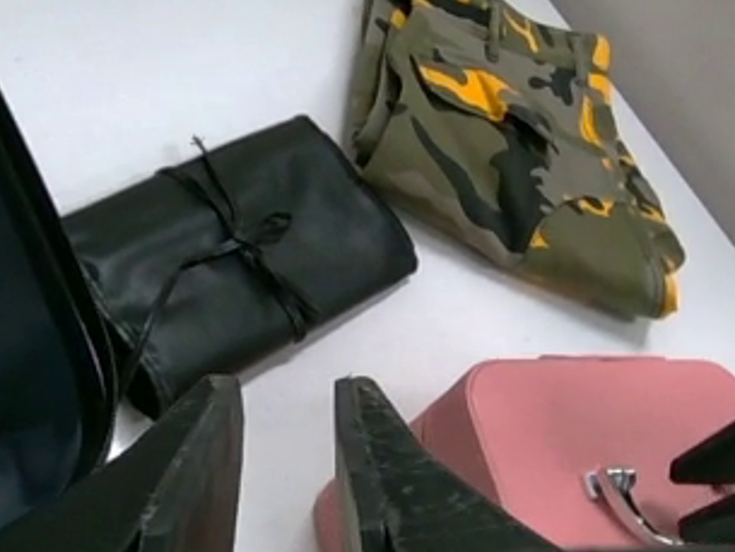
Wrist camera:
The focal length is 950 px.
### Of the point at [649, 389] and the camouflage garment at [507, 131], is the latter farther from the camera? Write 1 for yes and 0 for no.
1

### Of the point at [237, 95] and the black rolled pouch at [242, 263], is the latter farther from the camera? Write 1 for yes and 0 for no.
0

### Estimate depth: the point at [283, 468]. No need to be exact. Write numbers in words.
nineteen inches

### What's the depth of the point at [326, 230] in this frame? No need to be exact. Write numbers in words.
twenty-two inches

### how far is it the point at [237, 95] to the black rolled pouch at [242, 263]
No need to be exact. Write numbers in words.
six inches

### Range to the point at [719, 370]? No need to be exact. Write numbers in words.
nineteen inches

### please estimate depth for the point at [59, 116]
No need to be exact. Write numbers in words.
twenty-one inches

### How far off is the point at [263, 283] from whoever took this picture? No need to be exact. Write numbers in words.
twenty inches

